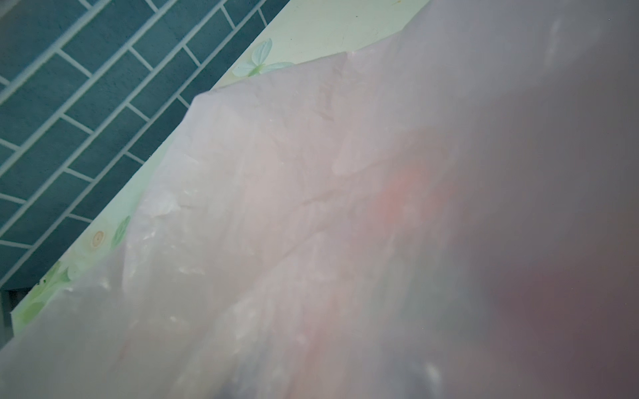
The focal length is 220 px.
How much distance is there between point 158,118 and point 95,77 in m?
0.09

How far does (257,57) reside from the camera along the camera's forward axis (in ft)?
1.21

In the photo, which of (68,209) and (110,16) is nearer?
(110,16)

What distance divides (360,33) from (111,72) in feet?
1.18

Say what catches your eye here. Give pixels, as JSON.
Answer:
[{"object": "bag", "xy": [311, 207]}]

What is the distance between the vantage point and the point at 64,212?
13.95 inches

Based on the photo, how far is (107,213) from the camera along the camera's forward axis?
0.34 metres

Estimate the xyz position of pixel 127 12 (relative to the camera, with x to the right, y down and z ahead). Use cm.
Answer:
(-26.6, -24.6, 30.3)

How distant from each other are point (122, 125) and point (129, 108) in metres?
0.03

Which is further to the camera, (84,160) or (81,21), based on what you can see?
(84,160)

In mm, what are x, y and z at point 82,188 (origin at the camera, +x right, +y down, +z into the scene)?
(-385, -29, 356)

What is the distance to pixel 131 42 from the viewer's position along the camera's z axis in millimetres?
320

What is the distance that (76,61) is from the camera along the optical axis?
0.29m

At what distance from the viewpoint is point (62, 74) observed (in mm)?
289

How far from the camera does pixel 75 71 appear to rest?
0.969 feet

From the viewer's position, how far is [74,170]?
13.37 inches

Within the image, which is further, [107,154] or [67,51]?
[107,154]

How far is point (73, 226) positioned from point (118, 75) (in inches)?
9.58
